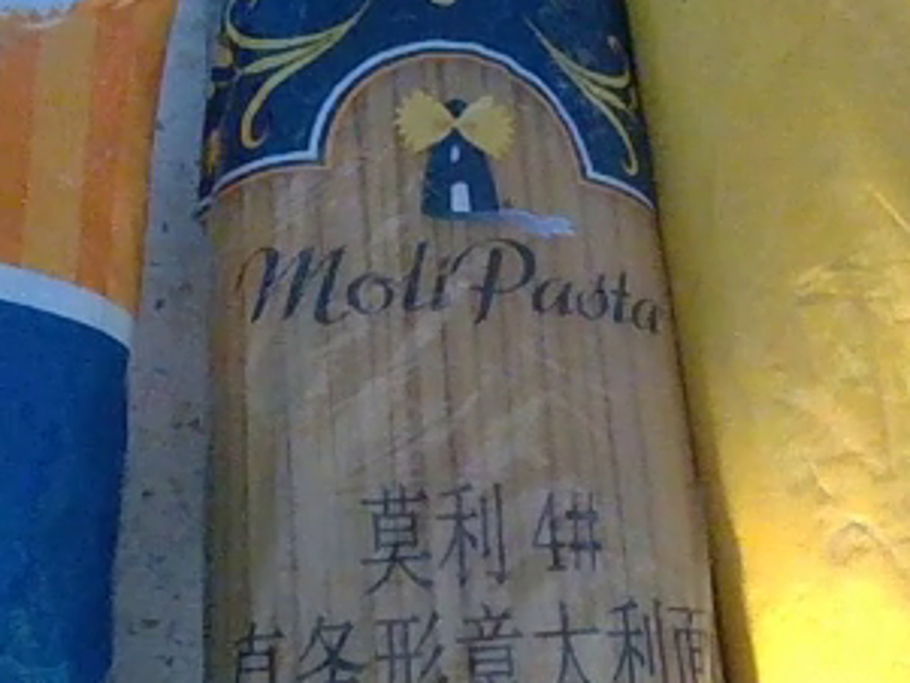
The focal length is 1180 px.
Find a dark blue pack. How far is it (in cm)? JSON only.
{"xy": [455, 678], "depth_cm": 15.6}
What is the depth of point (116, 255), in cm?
15.9
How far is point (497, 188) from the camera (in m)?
0.180
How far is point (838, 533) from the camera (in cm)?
17.6
